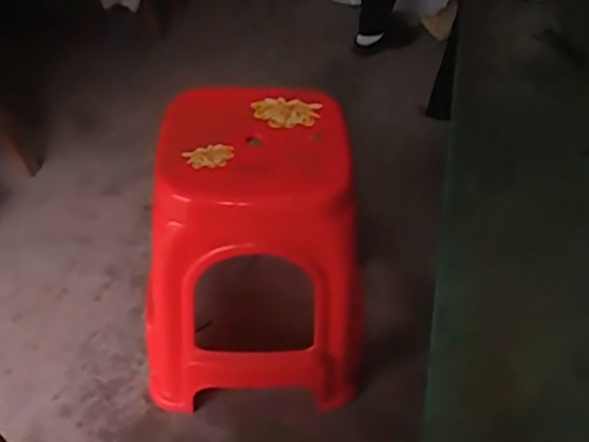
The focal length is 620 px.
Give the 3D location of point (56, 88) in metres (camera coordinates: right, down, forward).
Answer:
(-0.709, -0.395, 1.851)

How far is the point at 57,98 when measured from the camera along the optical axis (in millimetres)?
1829

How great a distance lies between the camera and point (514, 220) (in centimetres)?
101.5

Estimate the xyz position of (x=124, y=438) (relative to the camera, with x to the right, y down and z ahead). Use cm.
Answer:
(-29.3, 37.5, 107.0)

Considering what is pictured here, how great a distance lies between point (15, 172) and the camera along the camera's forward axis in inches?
59.25

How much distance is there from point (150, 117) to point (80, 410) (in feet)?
2.829

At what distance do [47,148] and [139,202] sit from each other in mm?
402

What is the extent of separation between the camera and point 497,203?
1.029m

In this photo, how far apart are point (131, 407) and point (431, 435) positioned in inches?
29.87

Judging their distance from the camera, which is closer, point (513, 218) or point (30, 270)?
point (513, 218)

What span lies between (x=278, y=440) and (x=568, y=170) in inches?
24.92

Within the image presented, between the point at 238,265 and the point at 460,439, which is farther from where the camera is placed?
the point at 238,265

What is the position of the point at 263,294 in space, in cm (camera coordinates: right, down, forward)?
(-6.4, 15.1, 128.0)

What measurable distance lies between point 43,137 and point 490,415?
156.6 cm

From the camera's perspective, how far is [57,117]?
1.791 m

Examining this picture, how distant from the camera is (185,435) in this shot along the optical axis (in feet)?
3.523

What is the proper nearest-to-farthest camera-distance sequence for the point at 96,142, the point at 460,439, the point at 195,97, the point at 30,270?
the point at 460,439 → the point at 195,97 → the point at 30,270 → the point at 96,142

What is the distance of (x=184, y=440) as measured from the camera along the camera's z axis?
1069 mm

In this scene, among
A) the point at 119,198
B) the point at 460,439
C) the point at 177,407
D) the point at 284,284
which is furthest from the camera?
the point at 119,198

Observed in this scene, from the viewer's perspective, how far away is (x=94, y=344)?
3.948 ft

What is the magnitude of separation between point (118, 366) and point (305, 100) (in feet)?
1.994

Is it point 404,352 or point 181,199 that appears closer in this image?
point 181,199

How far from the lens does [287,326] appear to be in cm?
126.9
